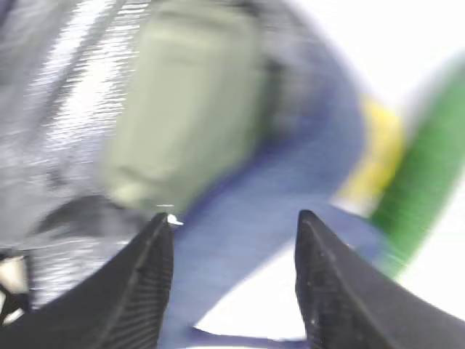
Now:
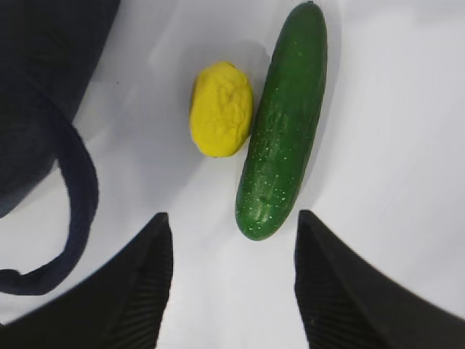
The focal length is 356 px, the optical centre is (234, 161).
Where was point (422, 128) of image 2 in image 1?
out of view
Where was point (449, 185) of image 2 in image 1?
out of view
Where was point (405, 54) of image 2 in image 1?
out of view
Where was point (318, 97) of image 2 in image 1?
out of view
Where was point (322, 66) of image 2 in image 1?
out of view
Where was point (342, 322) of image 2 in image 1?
on the gripper
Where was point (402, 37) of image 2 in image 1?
out of view
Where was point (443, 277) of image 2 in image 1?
out of view
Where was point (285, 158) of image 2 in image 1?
out of view
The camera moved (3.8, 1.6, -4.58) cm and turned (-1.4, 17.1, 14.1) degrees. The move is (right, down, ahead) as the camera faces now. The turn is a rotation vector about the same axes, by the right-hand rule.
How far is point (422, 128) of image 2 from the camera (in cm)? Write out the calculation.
Same point in image 1: out of view, so can't triangulate
Depth by eye ≈ 27.0 cm
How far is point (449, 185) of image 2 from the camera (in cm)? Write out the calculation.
Same point in image 1: out of view, so can't triangulate
Depth by eye ≈ 27.1 cm
